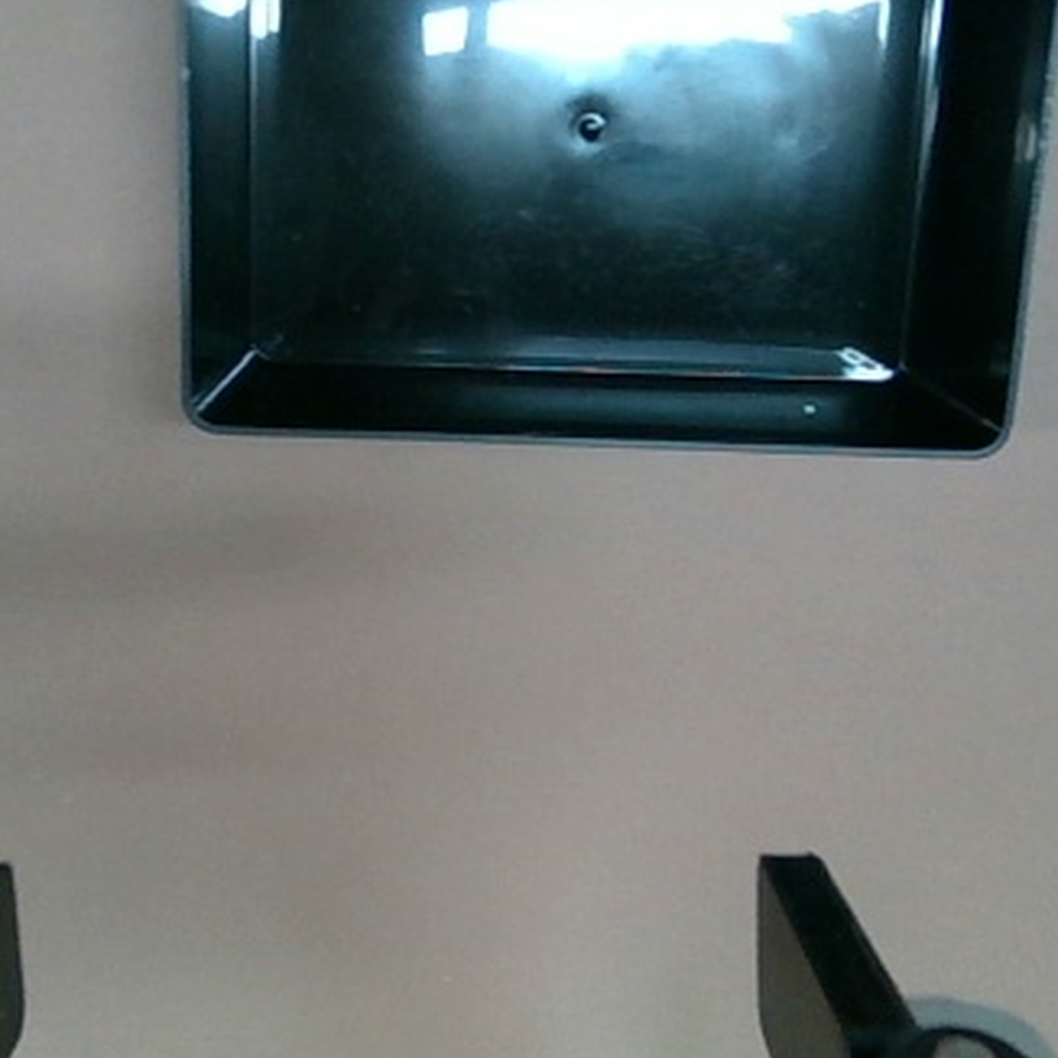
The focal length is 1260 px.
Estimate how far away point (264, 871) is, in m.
0.64
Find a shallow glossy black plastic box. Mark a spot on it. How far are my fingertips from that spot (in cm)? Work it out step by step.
Where the fingertips would meet: pixel (389, 881), depth ≈ 16.4 cm
Shallow glossy black plastic box: pixel (618, 102), depth ≈ 55.8 cm
Ahead = object depth − fingertip depth = 55.8 − 16.4 = 39.4 cm
Right of the fingertips ≈ 7.6 cm
Down from the fingertips ≈ -20.3 cm
Distance = √(ahead² + right² + down²) = √(39.4² + 7.6² + (-20.3)²) = 45.0 cm
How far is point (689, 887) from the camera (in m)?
0.64
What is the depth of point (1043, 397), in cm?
58.8
